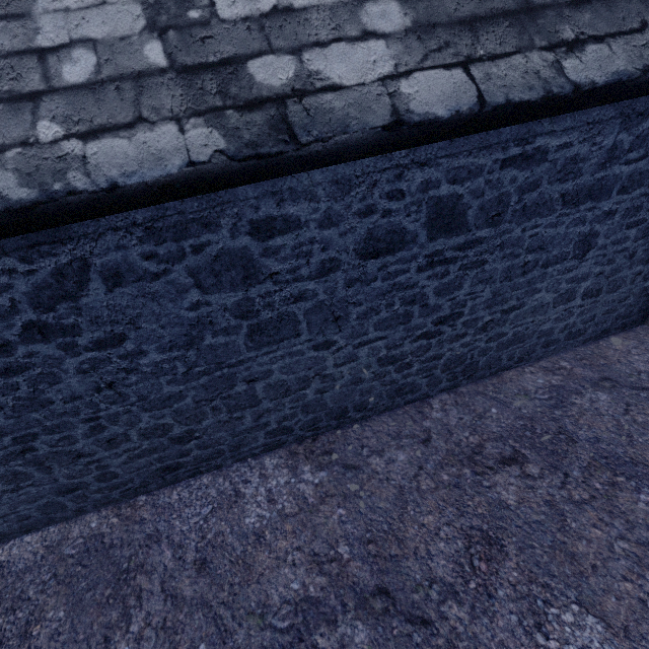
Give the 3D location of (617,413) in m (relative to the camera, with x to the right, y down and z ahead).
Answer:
(3.01, 0.91, 3.34)

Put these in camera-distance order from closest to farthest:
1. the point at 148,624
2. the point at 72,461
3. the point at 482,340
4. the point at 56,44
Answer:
the point at 56,44
the point at 148,624
the point at 72,461
the point at 482,340

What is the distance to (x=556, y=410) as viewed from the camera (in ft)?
11.4

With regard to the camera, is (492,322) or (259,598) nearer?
(259,598)

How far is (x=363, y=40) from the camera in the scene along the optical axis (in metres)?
2.10

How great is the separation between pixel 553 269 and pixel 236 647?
166 inches

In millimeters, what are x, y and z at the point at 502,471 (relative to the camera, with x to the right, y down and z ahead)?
(1673, 1378, 3051)

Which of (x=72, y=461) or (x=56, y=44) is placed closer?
(x=56, y=44)

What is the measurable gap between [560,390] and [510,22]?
11.3ft

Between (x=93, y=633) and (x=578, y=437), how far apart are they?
4.54 meters

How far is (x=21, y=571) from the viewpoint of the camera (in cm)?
297

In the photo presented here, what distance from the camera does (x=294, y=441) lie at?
3.61 metres

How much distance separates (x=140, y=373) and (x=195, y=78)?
6.90ft

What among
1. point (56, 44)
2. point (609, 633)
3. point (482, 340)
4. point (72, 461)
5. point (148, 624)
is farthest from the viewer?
point (482, 340)

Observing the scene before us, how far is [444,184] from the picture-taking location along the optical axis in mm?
2445

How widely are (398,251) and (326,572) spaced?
2.66 m

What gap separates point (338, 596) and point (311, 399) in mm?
1581

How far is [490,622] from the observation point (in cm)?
225

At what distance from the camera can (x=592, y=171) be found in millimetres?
2754

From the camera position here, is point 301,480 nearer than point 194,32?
No

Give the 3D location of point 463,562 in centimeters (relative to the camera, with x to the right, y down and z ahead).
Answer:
(109, 186, 254)

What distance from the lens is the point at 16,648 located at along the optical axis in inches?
99.4

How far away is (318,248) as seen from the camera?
2.45 m
